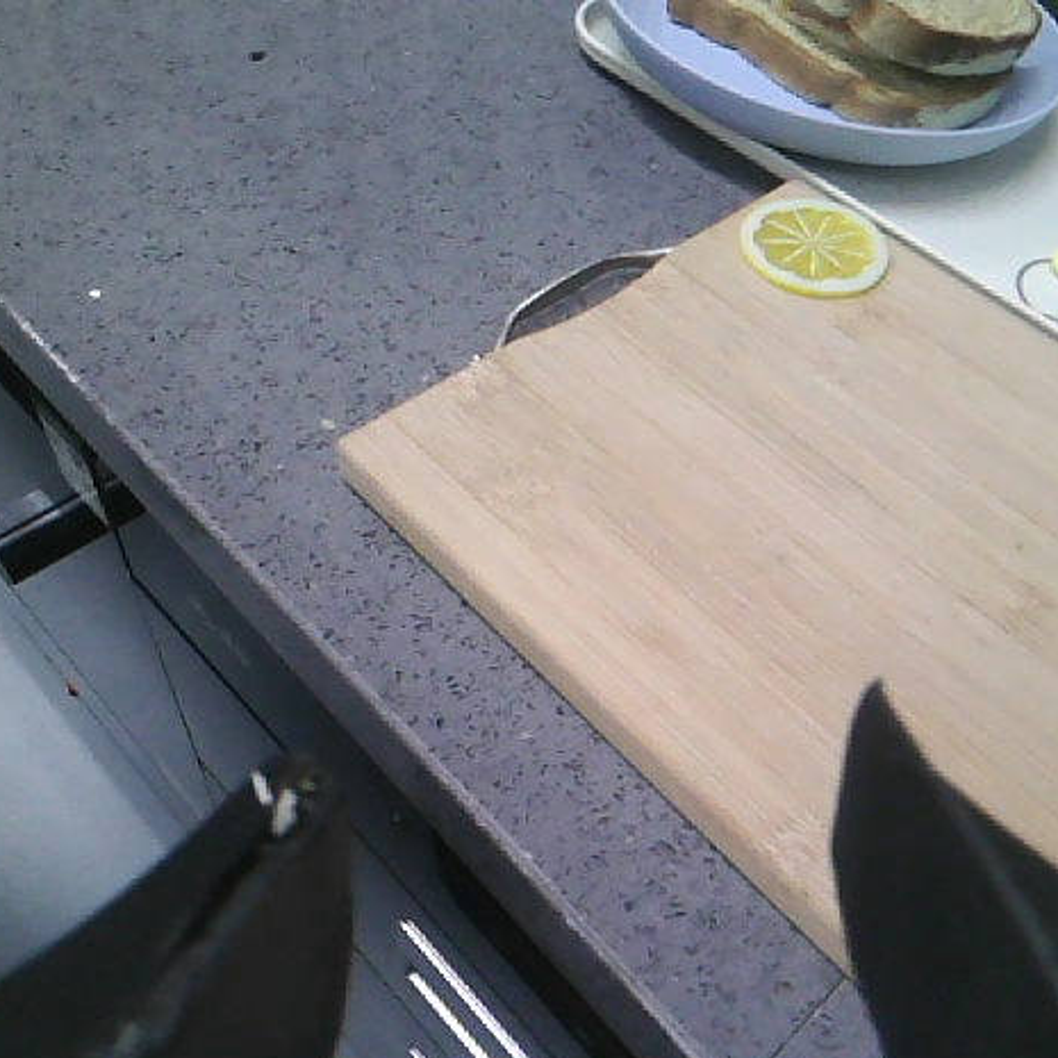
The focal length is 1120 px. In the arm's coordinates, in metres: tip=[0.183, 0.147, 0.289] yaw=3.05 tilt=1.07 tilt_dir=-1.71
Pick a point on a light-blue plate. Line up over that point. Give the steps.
Light-blue plate: at (683, 67)
Going straight down, the gripper lands: below the image
Offset right in the image ≈ 0.057 m
Offset up in the image ≈ 0.395 m
Image right, in the arm's axes = (cos(yaw), sin(yaw)) = (cos(3.05), sin(3.05)) = (-0.996, 0.091)
Image up, in the arm's axes = (-sin(yaw), cos(yaw)) = (-0.091, -0.996)
Move = offset right * image right + offset up * image up = 0.057 * (-0.996, 0.091) + 0.395 * (-0.091, -0.996) = (-0.093, -0.388) m
Goal = tip + move = (0.183, 0.147) + (-0.093, -0.388) = (0.090, -0.241) m
Length of the move = sqrt((-0.093)^2 + (-0.388)^2) = 0.399 m
Lined up before moving (within 0.02 m)? 0.399 >= 0.02, so no
